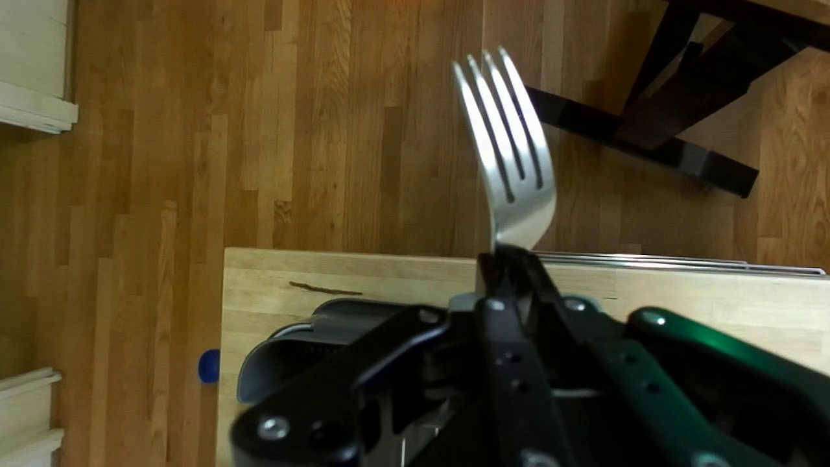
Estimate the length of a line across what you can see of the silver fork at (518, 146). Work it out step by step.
Real size ≈ 2.2 cm
Endpoints: (478, 155), (546, 141)
Size in pixels = √((546 − 478)² + (155 − 141)²) = 69 px
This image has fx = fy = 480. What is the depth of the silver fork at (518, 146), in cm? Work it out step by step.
Distance = focal length × real size / size in pixels = 480 × 2.2 / 69 = 15.3 cm
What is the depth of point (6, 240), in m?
1.650
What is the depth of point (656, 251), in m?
1.279
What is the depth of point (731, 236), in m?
1.244
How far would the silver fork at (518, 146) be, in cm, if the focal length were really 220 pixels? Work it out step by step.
Distance = focal length × real size / size in pixels = 220 × 2.2 / 69 = 7.0 cm
